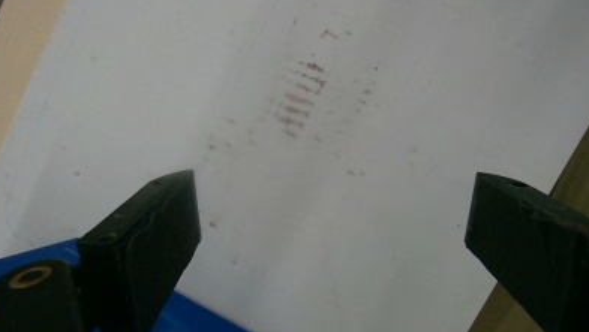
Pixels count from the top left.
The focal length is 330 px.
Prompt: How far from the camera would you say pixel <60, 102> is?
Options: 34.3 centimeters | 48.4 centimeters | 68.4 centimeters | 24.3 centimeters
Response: 34.3 centimeters

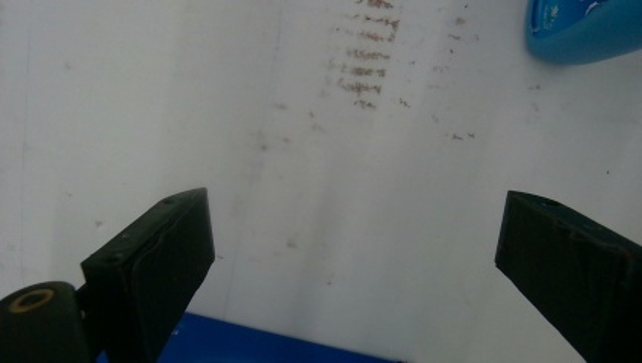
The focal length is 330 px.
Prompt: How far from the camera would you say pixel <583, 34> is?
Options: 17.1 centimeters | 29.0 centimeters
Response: 17.1 centimeters

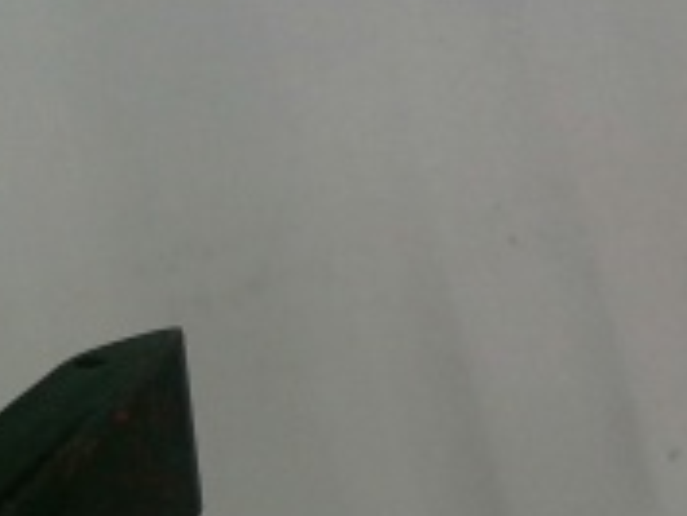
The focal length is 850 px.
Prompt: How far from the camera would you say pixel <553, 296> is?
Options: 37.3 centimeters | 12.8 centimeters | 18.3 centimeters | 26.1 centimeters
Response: 18.3 centimeters

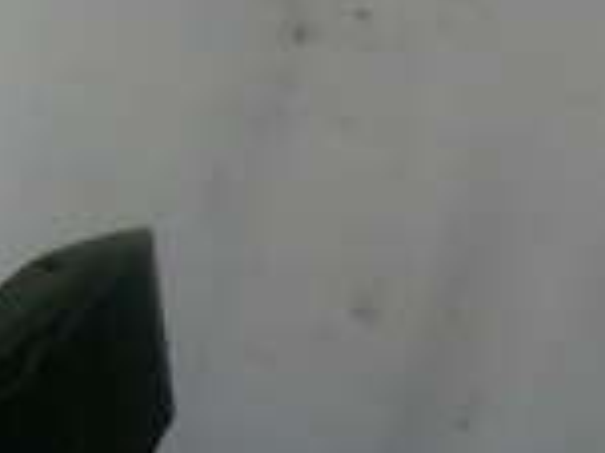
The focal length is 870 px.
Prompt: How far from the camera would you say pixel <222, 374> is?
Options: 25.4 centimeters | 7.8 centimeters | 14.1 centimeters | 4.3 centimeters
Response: 25.4 centimeters

